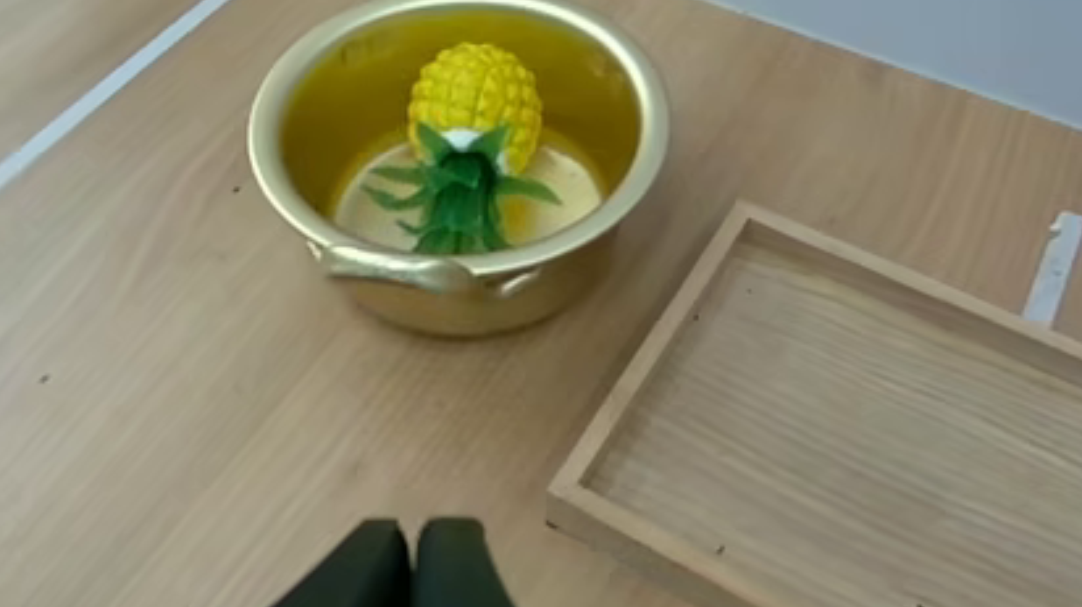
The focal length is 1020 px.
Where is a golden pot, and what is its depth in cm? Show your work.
Location: (329, 109)
Edge pixels: (364, 6), (581, 290)
Span in pixels = sqrt((581 - 364)**2 + (290 - 6)**2) = 357 px
True span ~ 15.9 cm
Distance from the camera = focal length * true span / span in pixels = 1020 * 15.9 / 357 = 45.4 cm
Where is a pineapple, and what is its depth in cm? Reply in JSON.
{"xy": [476, 109], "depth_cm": 42.9}
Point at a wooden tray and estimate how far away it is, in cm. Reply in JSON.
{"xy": [1046, 553], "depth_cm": 35.4}
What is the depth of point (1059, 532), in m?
0.358
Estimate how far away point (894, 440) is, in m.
0.382
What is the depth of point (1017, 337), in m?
0.396
